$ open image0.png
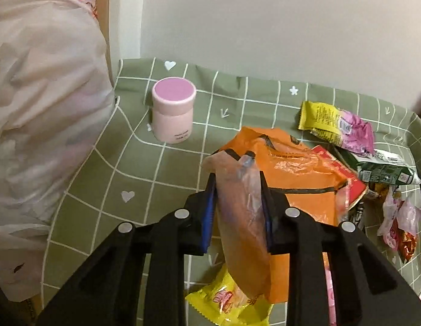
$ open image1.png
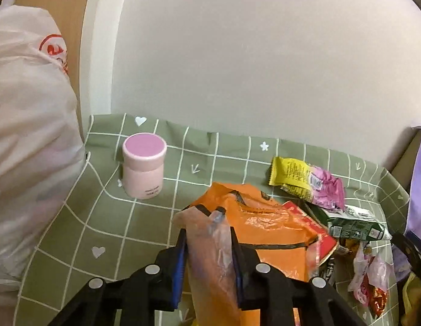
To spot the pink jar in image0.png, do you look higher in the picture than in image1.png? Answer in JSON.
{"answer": "yes"}
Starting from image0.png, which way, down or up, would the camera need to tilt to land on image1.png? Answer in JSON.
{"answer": "up"}
